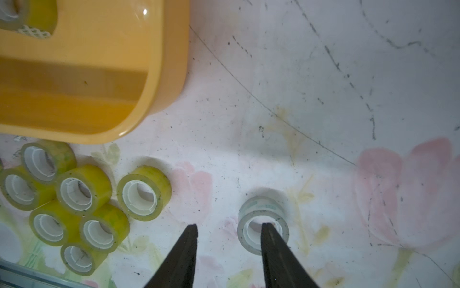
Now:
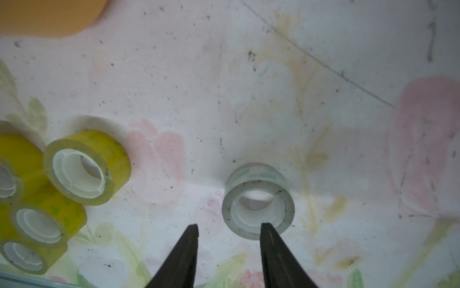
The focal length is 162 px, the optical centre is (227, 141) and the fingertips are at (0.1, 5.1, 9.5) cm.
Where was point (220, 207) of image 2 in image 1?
[234, 228]
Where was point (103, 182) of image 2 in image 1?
[155, 204]
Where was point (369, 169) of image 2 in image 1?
[344, 206]
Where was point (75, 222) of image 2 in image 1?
[123, 233]
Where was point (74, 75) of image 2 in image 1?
[145, 131]
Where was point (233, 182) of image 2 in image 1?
[246, 209]
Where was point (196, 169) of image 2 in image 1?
[218, 198]
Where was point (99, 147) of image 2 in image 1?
[155, 179]
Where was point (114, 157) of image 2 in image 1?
[164, 186]
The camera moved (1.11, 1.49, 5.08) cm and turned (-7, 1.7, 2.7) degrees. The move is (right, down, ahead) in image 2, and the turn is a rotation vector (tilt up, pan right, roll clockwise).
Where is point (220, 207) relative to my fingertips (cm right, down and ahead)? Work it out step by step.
In image 1: (234, 228)
Lens distortion: small
With the camera's turn undone = (234, 228) rotated by (7, -1.7, -2.7) degrees = (232, 204)
Parallax in x = 232 - 220 = 12 px
Pixels from centre = 232 - 227 = 5 px
Depth = (focal length · move right - pixels from centre · move ahead) / parallax = (162 · 1.11 - 5 · 5.08) / 12 = (179.82 - 25.4) / 12 = 154.42 / 12 = 12.9 cm
Right of the camera ≈ -0.6 cm
Down from the camera ≈ 4.9 cm
From the fingertips = (right, down, depth) - fingertips = (-0.6, 4.9, 12.9) - (0.1, 5.1, 9.5) = (-0.7, -0.2, 3.4) cm
Would closing now pinch that exact spot? no
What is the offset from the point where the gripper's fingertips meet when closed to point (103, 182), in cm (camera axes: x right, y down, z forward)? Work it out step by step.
In image 1: (155, 204)
Lens distortion: small
With the camera's turn undone = (155, 204) rotated by (7, -1.7, -2.7) degrees = (155, 186)
Parallax in x = 155 - 103 = 52 px
Pixels from centre = 155 - 227 = -72 px
Depth = (focal length · move right - pixels from centre · move ahead) / parallax = (162 · 1.11 - (-72) · 5.08) / 52 = (179.82 - (-365.76)) / 52 = 545.58 / 52 = 10.5 cm
Right of the camera ≈ -8.1 cm
Down from the camera ≈ 2.5 cm
From the fingertips = (right, down, depth) - fingertips = (-8.1, 2.5, 10.5) - (0.1, 5.1, 9.5) = (-8.2, -2.6, 1.0) cm
Would closing now pinch that exact spot? no
